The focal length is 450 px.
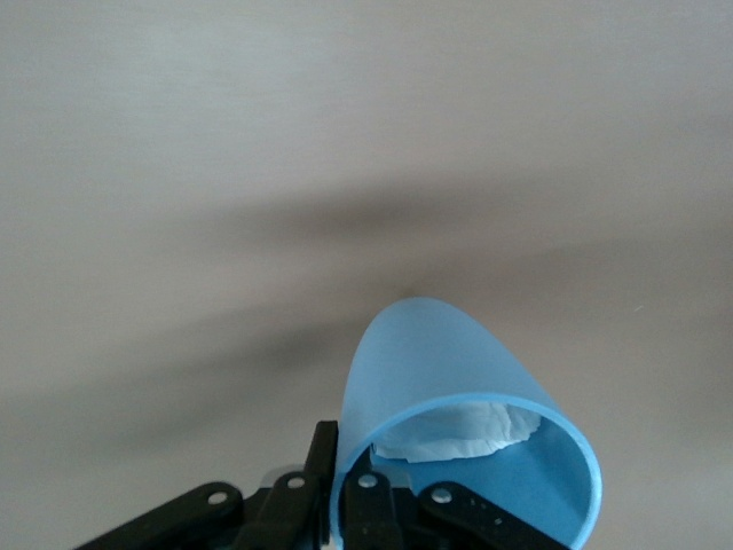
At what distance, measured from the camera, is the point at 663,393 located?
360mm

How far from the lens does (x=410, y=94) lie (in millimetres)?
259

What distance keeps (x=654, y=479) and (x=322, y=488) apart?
393 millimetres

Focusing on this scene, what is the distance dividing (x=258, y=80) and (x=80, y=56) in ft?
0.295

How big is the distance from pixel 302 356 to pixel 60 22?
22.7 centimetres

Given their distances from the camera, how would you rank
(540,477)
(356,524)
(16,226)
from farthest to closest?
1. (16,226)
2. (540,477)
3. (356,524)

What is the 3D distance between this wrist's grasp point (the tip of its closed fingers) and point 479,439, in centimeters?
5.6

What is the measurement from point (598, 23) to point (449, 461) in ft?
0.860

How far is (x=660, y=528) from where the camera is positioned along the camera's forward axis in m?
0.410

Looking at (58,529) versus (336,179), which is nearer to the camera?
(336,179)

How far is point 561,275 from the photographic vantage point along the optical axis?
0.311 metres

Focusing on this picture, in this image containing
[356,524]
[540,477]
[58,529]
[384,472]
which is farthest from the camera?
[58,529]

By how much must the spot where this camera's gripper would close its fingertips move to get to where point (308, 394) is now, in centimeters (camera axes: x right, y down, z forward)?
(-3.3, 1.8, 14.6)

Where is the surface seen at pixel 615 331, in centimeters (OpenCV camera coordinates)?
(18.5, 3.9, 33.3)

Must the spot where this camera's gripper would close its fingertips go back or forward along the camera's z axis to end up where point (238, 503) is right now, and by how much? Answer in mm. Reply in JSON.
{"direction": "back", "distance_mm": 55}

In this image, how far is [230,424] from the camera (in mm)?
308

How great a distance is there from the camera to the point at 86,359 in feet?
0.912

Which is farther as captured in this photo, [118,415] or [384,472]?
[118,415]

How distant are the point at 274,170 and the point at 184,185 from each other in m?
0.052

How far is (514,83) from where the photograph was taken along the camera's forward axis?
0.266 m

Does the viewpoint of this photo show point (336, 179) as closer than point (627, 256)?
Yes

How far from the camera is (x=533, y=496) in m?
0.154

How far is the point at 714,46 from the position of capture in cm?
27.7

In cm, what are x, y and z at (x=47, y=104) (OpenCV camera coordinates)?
(-17.0, -9.3, 23.3)

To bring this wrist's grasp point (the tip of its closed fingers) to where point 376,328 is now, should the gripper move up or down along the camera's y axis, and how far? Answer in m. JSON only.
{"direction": "up", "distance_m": 0.039}

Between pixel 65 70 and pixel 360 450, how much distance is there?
24.4cm

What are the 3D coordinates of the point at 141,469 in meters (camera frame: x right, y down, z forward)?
(-0.160, 0.132, 0.308)
